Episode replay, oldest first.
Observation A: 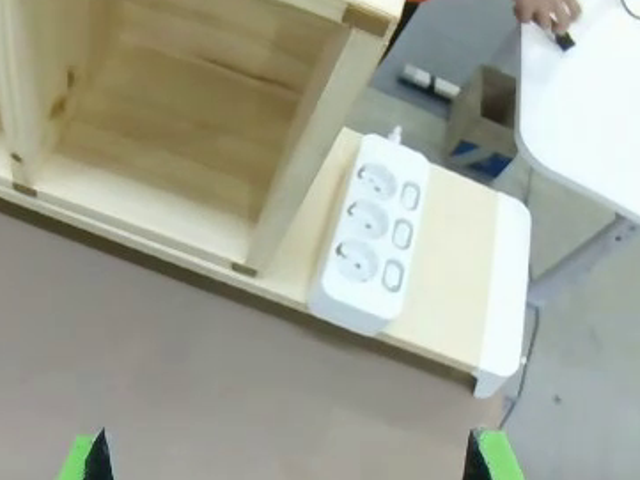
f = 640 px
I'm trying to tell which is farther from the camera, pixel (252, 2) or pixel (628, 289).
pixel (628, 289)

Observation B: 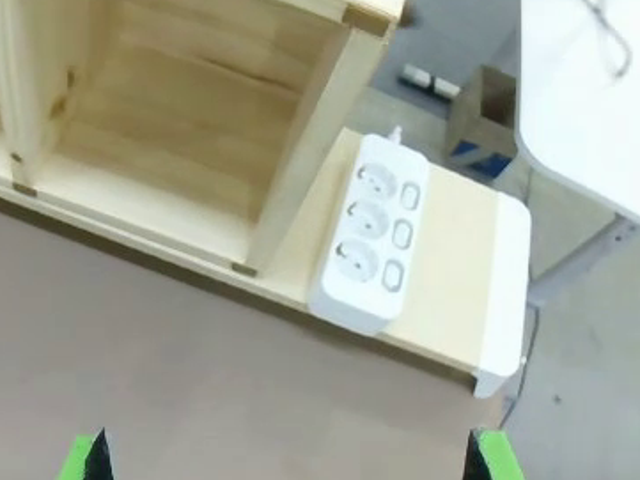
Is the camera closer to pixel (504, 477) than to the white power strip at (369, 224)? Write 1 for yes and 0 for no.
1

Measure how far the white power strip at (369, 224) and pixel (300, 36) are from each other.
168 mm

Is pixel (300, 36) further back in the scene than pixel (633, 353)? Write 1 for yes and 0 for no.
0

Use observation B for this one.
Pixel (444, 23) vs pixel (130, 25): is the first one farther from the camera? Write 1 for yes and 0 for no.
1

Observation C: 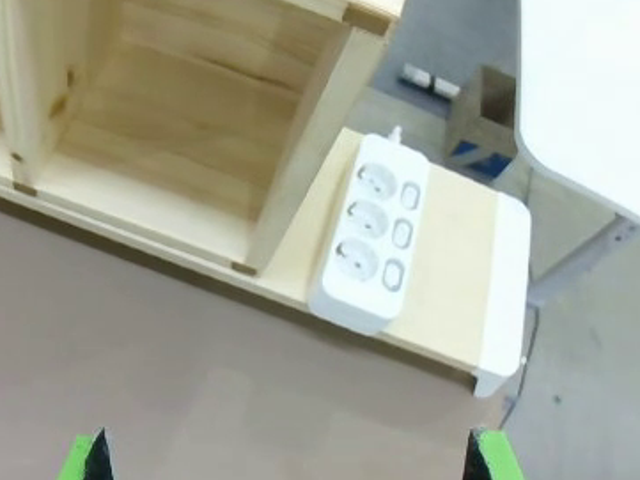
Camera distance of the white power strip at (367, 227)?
524 mm

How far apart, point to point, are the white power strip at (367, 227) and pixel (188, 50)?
231 mm

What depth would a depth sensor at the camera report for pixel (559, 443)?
1631 mm

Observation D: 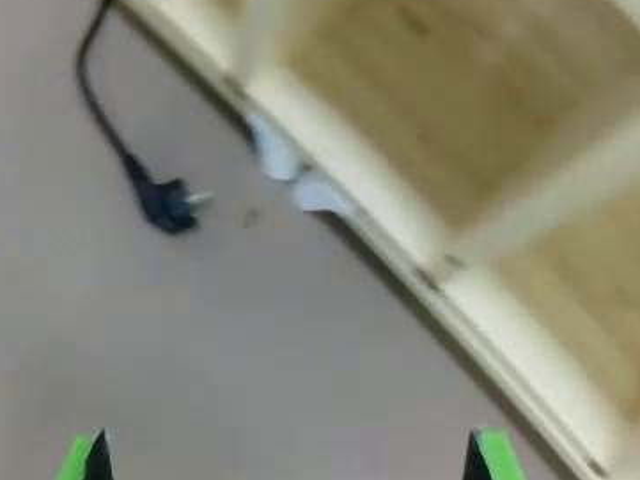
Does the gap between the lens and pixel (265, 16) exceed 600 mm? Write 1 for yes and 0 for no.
0

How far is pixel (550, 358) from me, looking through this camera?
431 mm

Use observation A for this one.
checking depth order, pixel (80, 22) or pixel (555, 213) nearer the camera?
pixel (80, 22)

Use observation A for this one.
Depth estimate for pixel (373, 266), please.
506 mm

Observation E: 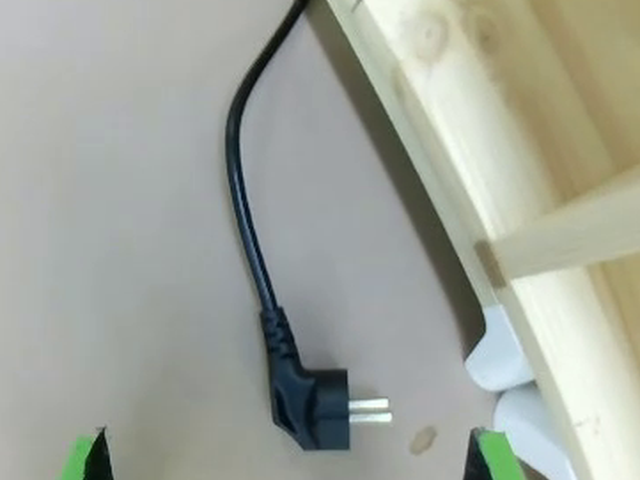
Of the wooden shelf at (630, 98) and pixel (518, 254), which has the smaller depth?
pixel (518, 254)

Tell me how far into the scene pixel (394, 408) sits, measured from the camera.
296 mm

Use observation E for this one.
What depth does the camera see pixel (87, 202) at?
280 mm

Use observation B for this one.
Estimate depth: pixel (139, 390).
495 mm

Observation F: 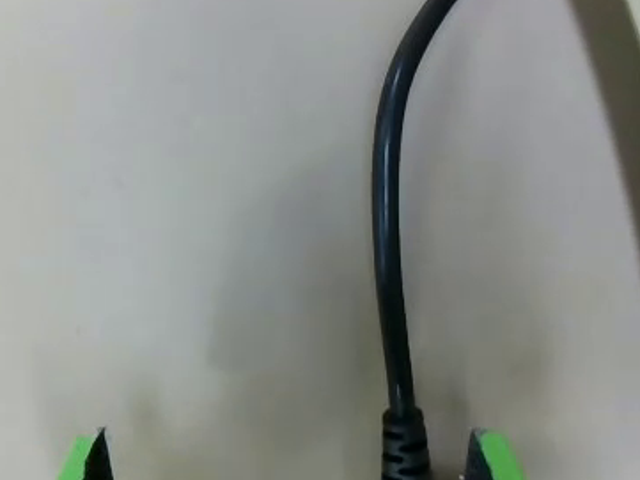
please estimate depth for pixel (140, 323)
179 mm

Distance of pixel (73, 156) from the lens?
177 mm

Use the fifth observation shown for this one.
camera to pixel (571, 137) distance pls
267 mm

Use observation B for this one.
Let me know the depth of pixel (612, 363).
1827 mm

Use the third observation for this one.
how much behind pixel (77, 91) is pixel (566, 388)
1232 mm

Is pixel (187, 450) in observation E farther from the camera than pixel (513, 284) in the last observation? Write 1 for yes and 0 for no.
1

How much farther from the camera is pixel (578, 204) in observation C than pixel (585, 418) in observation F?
1848 mm

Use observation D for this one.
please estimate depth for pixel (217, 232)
470 mm

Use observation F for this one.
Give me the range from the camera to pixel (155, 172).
178 mm

